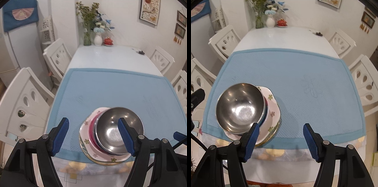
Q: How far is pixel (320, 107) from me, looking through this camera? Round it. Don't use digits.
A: thirty-two centimetres
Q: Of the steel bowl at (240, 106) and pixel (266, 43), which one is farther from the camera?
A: pixel (266, 43)
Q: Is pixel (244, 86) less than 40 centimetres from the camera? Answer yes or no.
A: yes
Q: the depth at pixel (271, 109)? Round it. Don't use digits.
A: twenty-six centimetres
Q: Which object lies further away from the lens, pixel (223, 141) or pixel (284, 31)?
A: pixel (284, 31)
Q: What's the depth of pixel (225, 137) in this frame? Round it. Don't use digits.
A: twenty-three centimetres
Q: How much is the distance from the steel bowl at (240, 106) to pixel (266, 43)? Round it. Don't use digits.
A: fifty-one centimetres
